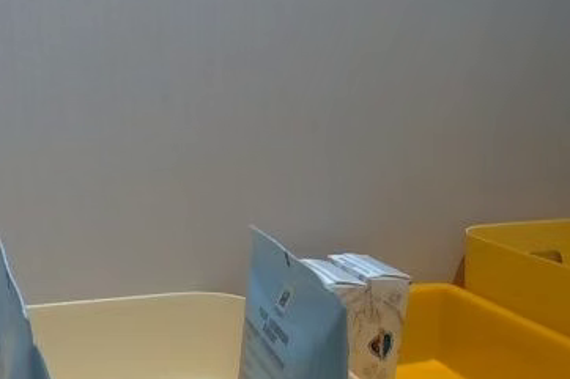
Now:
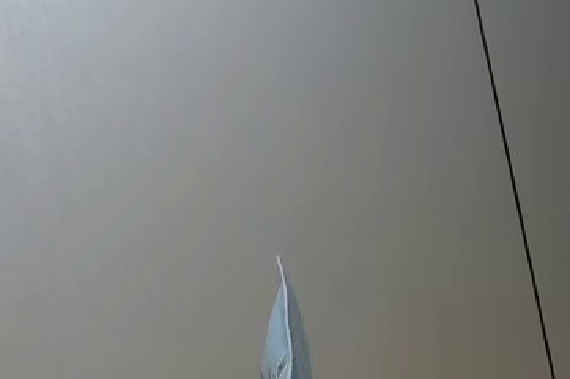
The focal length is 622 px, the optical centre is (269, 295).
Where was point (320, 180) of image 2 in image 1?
out of view
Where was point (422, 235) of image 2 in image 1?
out of view
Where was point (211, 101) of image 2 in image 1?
out of view
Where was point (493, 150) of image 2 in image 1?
out of view
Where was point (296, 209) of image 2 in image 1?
out of view
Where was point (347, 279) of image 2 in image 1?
out of view
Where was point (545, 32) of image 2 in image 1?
out of view
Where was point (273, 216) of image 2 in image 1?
out of view
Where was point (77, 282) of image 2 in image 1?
out of view
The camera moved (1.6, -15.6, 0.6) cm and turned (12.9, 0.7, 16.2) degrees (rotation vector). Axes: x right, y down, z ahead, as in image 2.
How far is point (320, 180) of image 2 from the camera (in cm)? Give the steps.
In image 1: out of view, so can't triangulate
Estimated depth ≈ 49.1 cm
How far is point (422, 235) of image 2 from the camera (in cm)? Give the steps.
In image 1: out of view, so can't triangulate
Estimated depth ≈ 53.6 cm
